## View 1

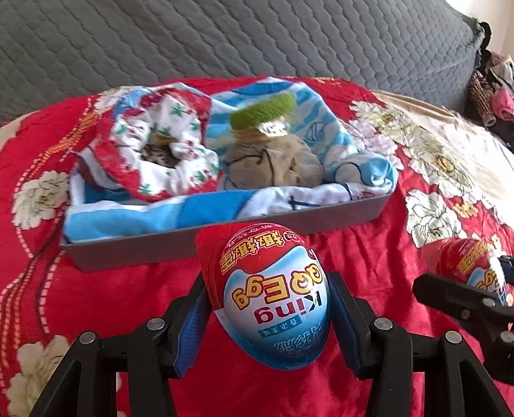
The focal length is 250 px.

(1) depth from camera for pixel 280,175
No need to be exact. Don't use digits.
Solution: two hundred fifteen millimetres
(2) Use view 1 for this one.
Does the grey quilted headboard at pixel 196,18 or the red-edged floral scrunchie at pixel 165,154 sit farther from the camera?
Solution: the grey quilted headboard
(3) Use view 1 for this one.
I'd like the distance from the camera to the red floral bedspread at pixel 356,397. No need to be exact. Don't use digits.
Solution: one hundred twenty-three millimetres
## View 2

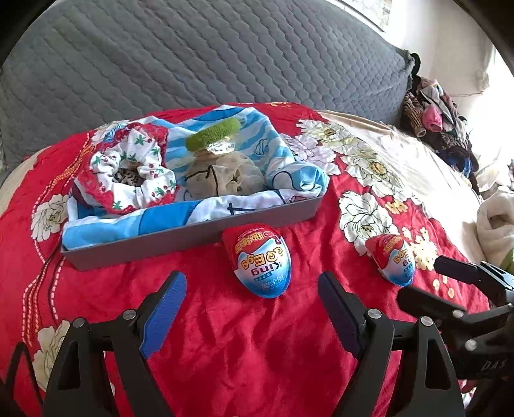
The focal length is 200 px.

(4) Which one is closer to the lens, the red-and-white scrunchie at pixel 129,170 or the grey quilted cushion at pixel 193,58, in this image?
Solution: the red-and-white scrunchie
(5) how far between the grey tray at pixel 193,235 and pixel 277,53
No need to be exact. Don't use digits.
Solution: six hundred seventy-nine millimetres
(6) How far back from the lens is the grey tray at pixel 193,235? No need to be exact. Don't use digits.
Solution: one hundred eighty-five millimetres
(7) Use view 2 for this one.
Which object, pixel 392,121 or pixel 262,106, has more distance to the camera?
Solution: pixel 392,121
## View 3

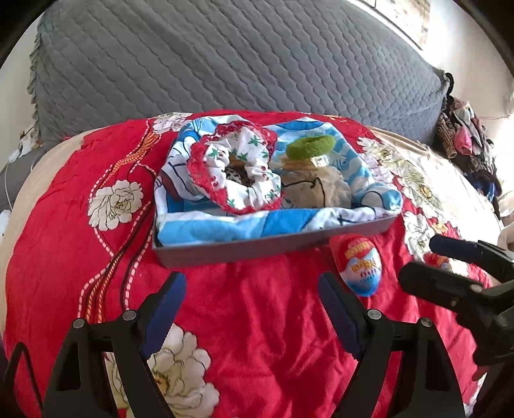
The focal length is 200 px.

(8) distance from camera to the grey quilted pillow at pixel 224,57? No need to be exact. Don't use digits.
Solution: four hundred twenty-one millimetres
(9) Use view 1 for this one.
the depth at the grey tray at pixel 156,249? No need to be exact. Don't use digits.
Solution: one hundred eighty millimetres
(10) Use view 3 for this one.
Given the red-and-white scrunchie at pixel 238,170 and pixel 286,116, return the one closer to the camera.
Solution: the red-and-white scrunchie at pixel 238,170
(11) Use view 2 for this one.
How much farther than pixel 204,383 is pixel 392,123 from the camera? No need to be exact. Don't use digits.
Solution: eight hundred thirty-seven millimetres
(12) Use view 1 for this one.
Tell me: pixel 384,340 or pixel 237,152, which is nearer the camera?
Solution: pixel 384,340
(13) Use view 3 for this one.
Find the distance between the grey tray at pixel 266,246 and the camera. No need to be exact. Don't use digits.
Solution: one hundred ninety-five millimetres
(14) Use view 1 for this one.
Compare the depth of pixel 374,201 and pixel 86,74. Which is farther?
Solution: pixel 86,74
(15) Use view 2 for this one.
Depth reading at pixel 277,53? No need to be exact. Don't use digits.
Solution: four hundred ninety-seven millimetres
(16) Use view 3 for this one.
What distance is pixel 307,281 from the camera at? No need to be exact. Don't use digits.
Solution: one hundred ninety-five millimetres
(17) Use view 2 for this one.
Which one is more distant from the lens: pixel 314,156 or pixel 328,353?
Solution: pixel 314,156
